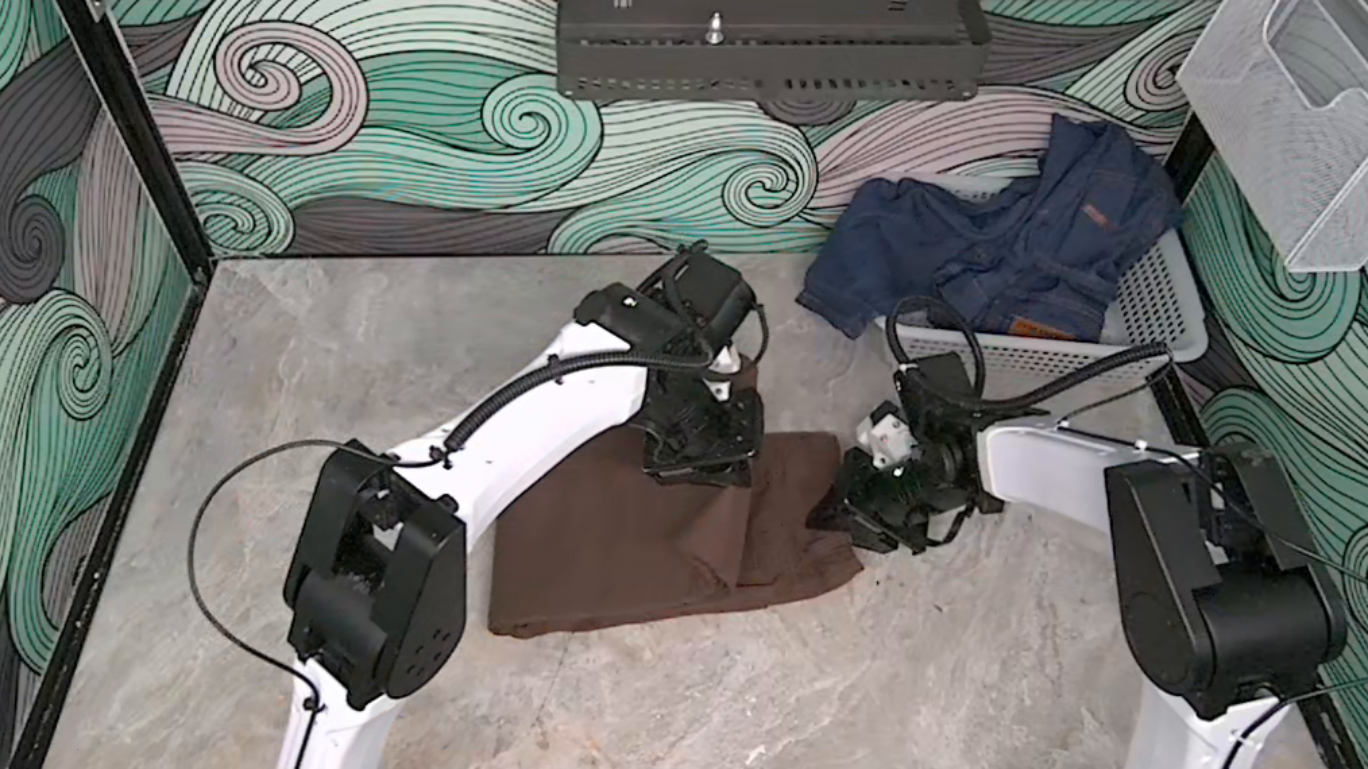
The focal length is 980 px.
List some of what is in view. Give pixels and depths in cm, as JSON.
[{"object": "navy blue trousers", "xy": [1097, 193], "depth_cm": 114.2}]
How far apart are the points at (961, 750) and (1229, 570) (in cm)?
39.2
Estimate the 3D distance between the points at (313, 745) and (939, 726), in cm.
55.3
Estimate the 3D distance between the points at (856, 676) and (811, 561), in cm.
11.0
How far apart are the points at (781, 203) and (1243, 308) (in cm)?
52.8
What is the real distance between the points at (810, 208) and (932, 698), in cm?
61.5
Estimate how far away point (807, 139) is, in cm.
117.7
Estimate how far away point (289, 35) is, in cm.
105.0
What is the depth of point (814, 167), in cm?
120.5
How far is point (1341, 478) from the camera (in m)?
0.939
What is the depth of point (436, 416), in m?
1.098
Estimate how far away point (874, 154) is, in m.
1.196
